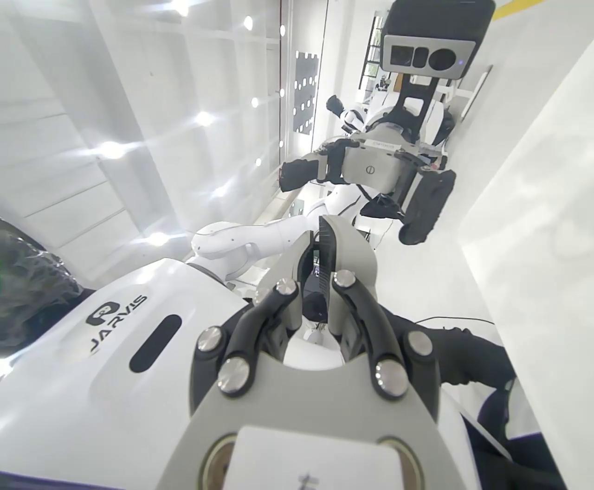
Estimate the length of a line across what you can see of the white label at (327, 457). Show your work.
Physical span ≈ 3.6 cm
Edges: (231, 457), (398, 457)
Span in the image = 398 - 231 = 167 px
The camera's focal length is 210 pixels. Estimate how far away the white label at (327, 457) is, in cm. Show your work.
Distance from the camera = focal length · physical span / span in the image = 210 · 3.6 / 167 = 4.5 cm
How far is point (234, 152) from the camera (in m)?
4.663
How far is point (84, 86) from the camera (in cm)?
262.0
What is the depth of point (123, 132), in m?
3.112
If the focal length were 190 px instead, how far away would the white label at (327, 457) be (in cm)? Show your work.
Distance from the camera = focal length · physical span / span in the image = 190 · 3.6 / 167 = 4.1 cm
